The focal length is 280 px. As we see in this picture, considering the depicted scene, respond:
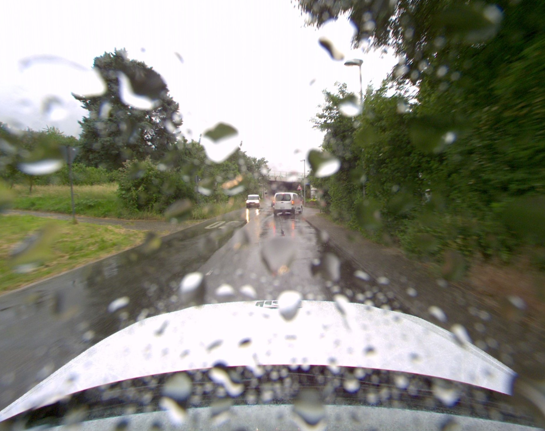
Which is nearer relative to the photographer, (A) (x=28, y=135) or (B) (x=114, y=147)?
(B) (x=114, y=147)

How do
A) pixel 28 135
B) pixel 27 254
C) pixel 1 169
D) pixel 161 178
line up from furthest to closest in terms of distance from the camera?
pixel 28 135 → pixel 1 169 → pixel 161 178 → pixel 27 254

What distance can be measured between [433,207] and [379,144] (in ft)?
6.76

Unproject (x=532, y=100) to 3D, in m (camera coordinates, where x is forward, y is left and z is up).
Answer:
(3.36, -3.23, 1.41)

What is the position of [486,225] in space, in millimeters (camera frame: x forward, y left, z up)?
(4469, -3411, -153)

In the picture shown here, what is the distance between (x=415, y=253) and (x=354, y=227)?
5.03 meters

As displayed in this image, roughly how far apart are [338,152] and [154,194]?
1252 centimetres

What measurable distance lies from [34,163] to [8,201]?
5.84 meters

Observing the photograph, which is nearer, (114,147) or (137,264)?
(137,264)

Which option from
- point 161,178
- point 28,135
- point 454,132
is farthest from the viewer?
point 28,135

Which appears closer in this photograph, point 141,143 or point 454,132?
point 454,132

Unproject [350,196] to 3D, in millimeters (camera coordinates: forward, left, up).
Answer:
(12006, -3346, 847)

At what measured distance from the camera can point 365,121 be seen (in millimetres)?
6922

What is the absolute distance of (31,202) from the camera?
57.9ft

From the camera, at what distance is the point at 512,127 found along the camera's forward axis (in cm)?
402

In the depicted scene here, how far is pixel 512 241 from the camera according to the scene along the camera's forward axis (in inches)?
171

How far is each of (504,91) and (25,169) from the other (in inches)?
1211

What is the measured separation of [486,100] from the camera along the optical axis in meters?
4.46

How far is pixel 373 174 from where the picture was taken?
29.3 feet

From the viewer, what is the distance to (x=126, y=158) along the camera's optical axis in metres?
20.1

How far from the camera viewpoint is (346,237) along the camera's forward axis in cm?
905

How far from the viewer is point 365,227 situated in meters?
9.73

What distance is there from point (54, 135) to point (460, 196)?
87080 millimetres
